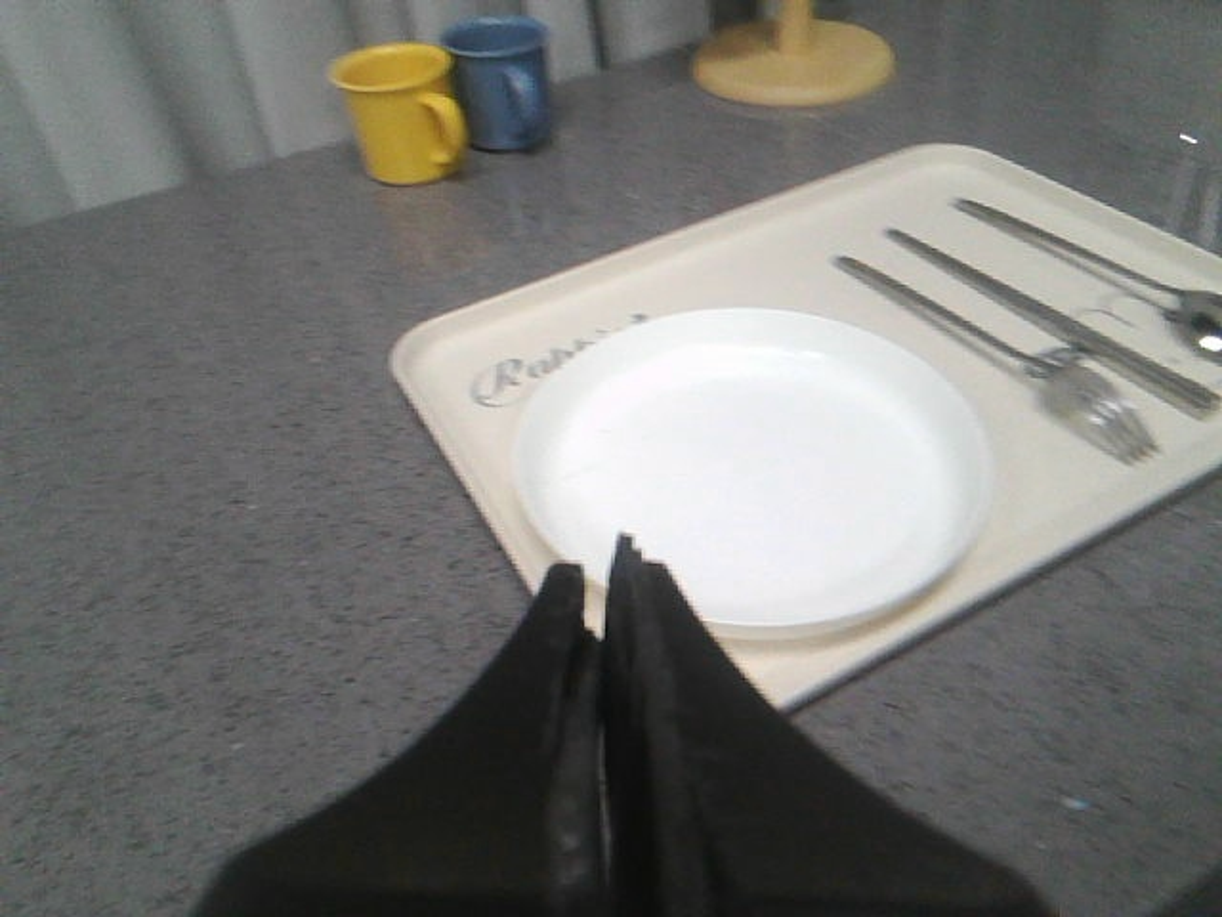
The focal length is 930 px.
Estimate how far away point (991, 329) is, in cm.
44.7
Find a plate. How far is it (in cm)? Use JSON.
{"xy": [755, 461], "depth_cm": 38.7}
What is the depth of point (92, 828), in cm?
29.3
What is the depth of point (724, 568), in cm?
34.5
